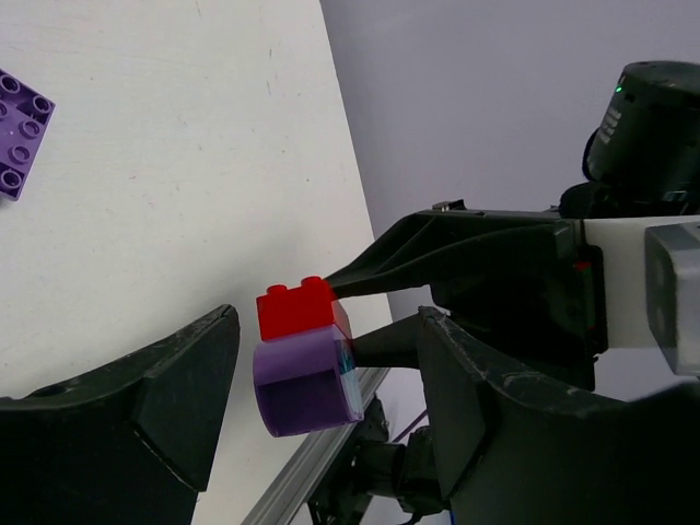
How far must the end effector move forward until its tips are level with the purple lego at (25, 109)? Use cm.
About 12.8 cm.
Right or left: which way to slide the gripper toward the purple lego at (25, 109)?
Should be left.
